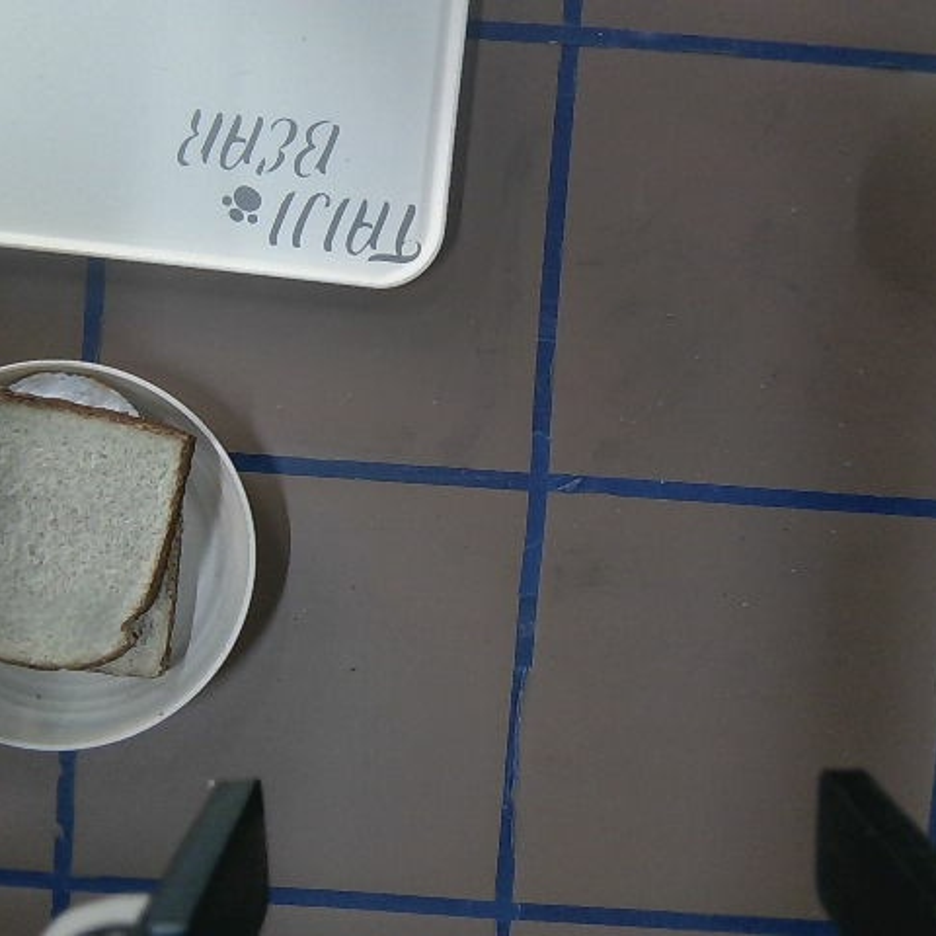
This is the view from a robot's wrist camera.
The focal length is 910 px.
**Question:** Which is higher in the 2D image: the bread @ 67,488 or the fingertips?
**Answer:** the bread @ 67,488

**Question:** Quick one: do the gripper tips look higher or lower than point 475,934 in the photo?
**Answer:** higher

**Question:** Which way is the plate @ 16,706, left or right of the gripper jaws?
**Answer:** left

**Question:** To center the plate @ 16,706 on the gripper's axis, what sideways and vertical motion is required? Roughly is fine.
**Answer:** 26 centimeters to the left, 11 centimeters down

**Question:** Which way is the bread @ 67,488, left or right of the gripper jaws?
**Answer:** left

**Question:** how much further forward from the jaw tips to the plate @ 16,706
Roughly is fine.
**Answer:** 32 centimeters

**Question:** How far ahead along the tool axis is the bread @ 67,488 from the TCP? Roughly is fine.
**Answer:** 29 centimeters

